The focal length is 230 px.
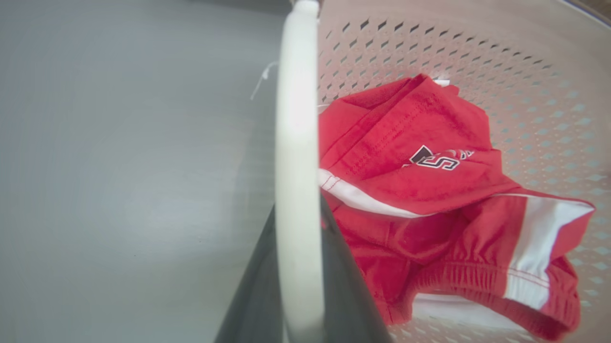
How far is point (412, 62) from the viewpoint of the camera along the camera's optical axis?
0.183 m

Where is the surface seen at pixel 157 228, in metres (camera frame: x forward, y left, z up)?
(0.210, 0.138, -0.040)

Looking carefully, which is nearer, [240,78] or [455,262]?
[455,262]

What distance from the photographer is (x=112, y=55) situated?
216 mm

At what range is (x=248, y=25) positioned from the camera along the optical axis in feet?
0.831

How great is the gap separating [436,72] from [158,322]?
326mm

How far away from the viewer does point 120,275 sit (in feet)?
0.648

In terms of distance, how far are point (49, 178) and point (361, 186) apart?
0.265m

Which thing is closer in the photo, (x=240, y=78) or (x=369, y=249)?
(x=369, y=249)

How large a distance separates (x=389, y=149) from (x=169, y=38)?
0.801 feet

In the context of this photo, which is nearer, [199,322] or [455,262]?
[455,262]

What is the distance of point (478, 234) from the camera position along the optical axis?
5.70 inches

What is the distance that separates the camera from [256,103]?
9.69 inches

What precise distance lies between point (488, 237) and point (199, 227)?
0.228 m

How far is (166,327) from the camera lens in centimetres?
20.2

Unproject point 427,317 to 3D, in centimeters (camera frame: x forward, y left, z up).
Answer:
(18.0, -9.2, -10.3)

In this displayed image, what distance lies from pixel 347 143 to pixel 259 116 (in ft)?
0.351

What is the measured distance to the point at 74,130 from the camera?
20.1cm

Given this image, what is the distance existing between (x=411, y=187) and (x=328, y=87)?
101mm

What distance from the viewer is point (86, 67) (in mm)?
209

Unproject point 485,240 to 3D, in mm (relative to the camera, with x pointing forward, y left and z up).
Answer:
(143, -109, -35)
